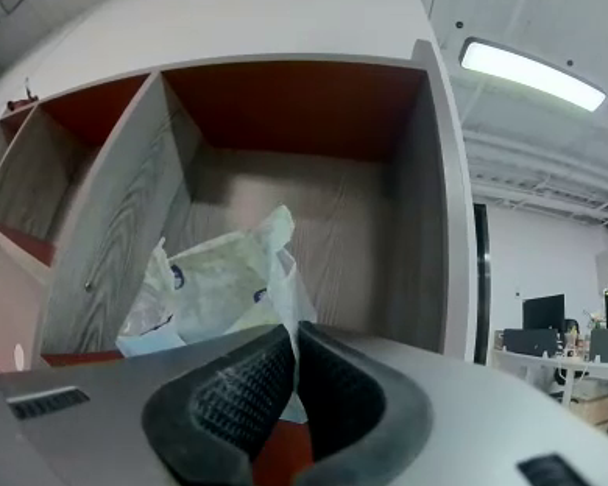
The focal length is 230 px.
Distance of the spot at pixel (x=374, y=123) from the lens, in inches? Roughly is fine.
In camera coordinates, the spot at pixel (x=374, y=123) has a depth of 8 inches.
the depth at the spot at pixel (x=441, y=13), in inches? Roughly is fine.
The distance from the camera to the spot at pixel (x=441, y=13) is 43 inches.
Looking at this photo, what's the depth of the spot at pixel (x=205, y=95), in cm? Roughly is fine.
The estimated depth of the spot at pixel (x=205, y=95) from the camera is 21 centimeters.
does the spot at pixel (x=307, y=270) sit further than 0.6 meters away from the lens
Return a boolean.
False
